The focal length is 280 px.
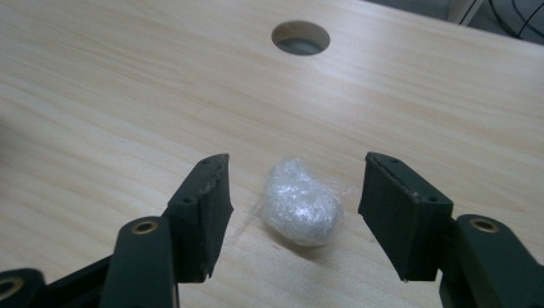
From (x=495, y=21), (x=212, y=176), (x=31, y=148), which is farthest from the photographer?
(x=495, y=21)

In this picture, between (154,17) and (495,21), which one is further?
(495,21)

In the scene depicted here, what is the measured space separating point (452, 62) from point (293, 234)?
0.656ft

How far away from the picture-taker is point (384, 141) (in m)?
0.181

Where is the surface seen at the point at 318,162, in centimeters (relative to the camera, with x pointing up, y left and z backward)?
(-0.5, -2.9, -17.1)

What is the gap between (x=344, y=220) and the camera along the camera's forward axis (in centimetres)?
15.0

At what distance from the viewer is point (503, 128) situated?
0.191 m

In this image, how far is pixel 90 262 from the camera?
136 mm

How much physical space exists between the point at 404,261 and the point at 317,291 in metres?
0.070

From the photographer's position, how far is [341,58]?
22.3 cm

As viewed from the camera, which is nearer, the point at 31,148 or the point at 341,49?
the point at 31,148

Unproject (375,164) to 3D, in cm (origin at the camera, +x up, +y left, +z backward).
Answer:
(-0.4, -3.5, -9.3)

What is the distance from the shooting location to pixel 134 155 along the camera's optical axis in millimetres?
168

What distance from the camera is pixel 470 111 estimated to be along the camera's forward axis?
199mm

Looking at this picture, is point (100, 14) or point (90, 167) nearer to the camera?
point (90, 167)

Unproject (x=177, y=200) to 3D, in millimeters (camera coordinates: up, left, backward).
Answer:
(-12, 24, -71)

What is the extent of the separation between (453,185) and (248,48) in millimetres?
176

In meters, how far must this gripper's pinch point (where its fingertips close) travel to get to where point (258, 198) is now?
0.051

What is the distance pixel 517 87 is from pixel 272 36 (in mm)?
197

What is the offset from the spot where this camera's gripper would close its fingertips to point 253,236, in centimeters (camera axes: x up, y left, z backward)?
(-3.7, 1.8, -3.3)

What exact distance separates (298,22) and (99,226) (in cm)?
21.9

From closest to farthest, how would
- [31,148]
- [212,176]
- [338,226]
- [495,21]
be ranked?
[212,176]
[338,226]
[31,148]
[495,21]

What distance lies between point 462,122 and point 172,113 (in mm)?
200

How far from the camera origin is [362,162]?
17.3 cm

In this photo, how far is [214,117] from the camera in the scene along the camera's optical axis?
0.187 metres

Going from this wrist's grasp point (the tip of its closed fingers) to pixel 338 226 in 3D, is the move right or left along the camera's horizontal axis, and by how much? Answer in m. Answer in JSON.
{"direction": "right", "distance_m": 0.026}

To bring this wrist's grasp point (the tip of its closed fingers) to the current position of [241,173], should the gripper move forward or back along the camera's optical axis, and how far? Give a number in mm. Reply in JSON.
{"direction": "forward", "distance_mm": 52}
